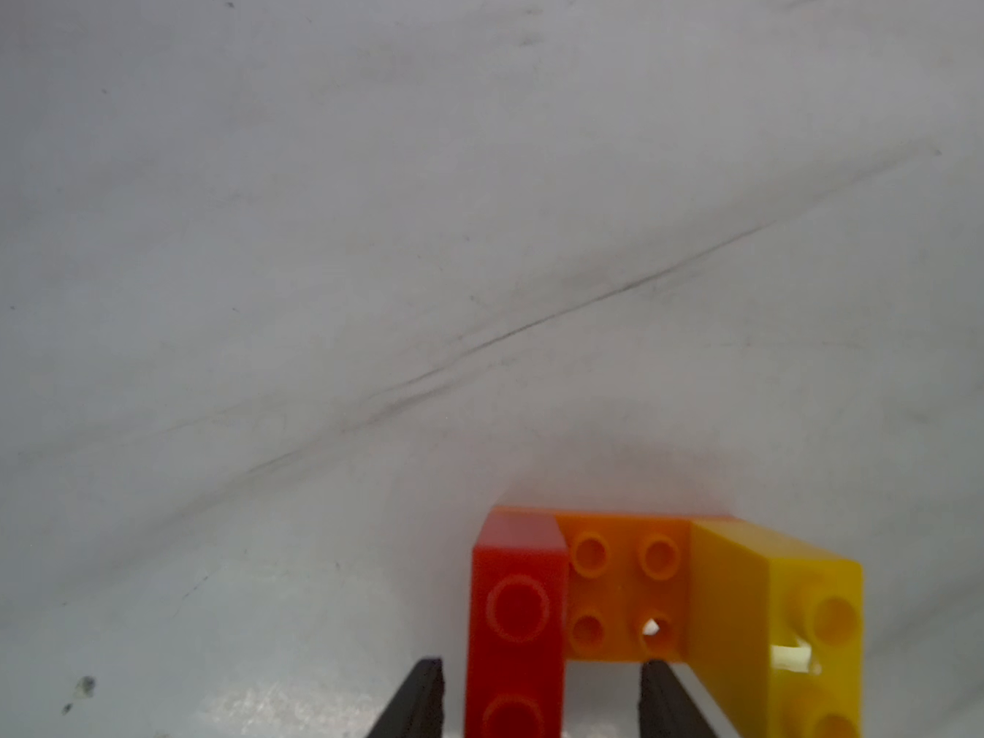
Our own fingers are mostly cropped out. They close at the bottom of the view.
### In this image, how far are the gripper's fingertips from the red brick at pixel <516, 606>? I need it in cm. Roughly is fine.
3 centimetres

